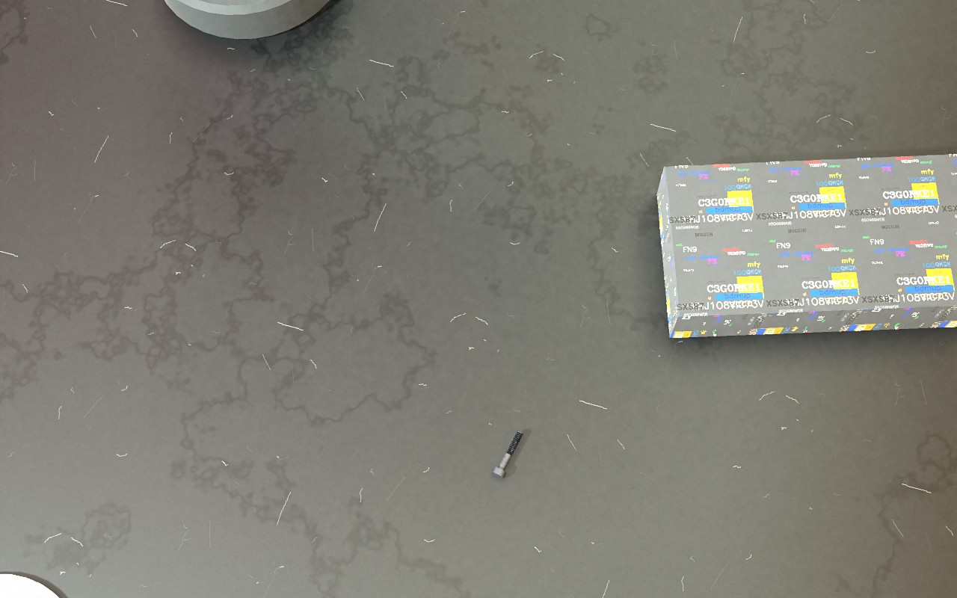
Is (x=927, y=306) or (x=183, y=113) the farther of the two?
(x=183, y=113)

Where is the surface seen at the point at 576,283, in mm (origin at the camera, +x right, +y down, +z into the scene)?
(57, -9, 686)

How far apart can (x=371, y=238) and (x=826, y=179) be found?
26.2 cm

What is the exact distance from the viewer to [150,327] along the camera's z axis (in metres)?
0.685

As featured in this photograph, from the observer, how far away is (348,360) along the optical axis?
0.675m

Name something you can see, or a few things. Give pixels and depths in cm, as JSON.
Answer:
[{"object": "bolt", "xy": [507, 457], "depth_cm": 64.7}]

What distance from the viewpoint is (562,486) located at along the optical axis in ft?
2.121

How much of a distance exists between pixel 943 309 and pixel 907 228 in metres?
0.048

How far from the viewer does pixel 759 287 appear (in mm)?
640

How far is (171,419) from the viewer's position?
66.6cm

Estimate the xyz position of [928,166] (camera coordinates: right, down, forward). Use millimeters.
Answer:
(252, -74, 661)

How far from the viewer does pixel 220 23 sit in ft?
2.395

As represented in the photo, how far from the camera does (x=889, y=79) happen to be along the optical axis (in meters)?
0.724

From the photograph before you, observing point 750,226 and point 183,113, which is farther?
point 183,113

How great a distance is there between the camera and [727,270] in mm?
644

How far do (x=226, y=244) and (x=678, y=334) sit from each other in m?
0.270

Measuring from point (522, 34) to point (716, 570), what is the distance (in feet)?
1.136

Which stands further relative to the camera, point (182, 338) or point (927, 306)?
point (182, 338)
